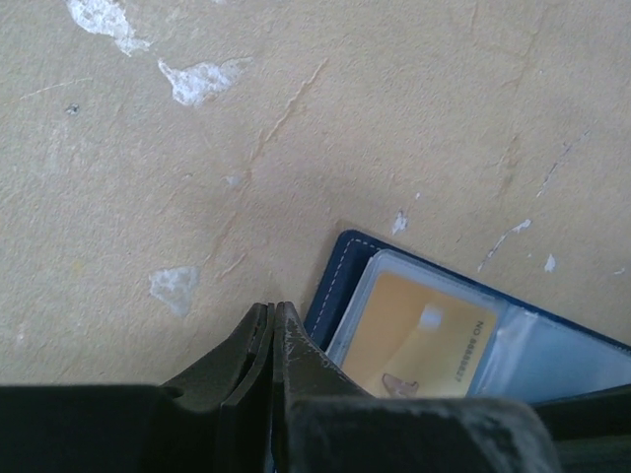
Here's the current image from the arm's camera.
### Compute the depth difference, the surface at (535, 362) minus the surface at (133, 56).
approx. 3.7 cm

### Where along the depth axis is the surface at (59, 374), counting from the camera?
approx. 13.6 cm

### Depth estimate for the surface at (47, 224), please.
approx. 13.1 cm

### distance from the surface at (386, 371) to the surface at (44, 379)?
approx. 11.7 cm

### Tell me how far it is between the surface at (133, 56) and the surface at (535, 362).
approx. 18.5 cm

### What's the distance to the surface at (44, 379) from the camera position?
approx. 13.5 cm

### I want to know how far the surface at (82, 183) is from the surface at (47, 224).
approx. 1.7 cm

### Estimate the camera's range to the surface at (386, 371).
approx. 15.4 cm

